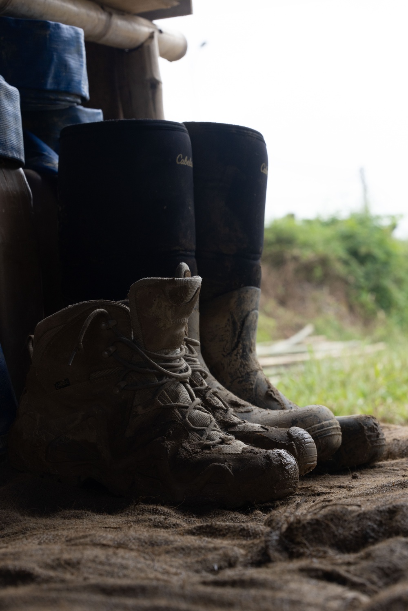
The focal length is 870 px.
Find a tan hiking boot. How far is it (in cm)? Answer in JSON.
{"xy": [134, 406], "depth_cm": 92.1}
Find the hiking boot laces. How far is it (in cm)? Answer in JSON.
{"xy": [167, 380], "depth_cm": 93.8}
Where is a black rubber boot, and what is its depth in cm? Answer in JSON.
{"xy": [123, 205], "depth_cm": 105.8}
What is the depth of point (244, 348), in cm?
116.9
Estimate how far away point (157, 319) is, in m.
0.93
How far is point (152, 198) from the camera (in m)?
1.06
